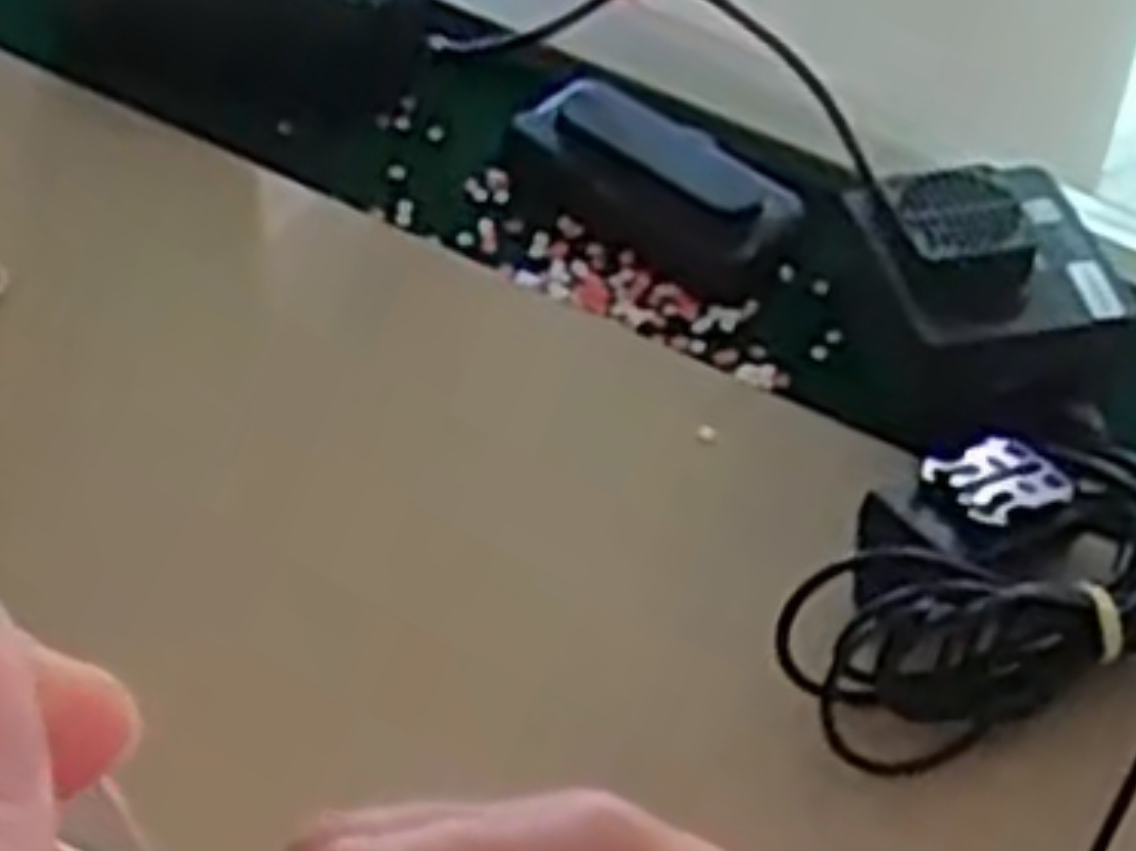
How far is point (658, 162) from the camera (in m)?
0.643
